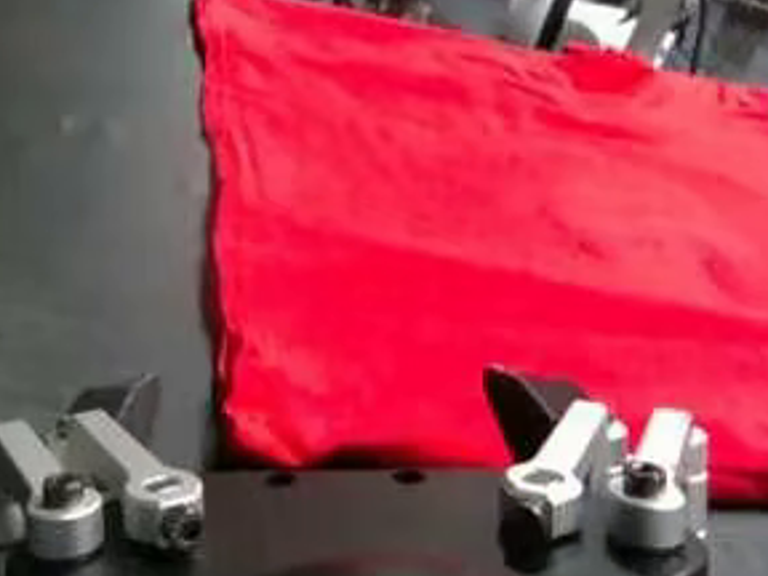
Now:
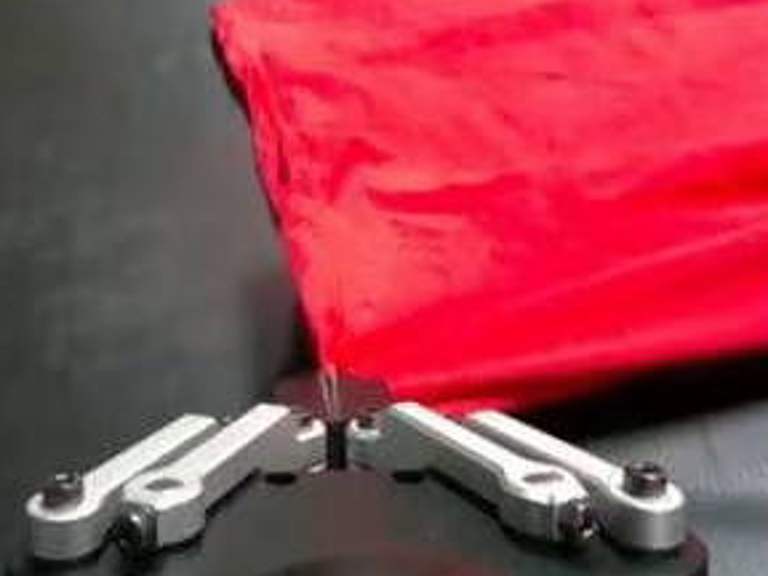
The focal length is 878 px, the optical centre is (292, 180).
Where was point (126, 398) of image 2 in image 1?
out of view
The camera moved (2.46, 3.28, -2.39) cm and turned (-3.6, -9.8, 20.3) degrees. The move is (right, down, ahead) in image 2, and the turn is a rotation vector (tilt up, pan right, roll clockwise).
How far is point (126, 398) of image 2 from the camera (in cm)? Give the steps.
In image 1: out of view, so can't triangulate
Estimated depth ≈ 26.8 cm
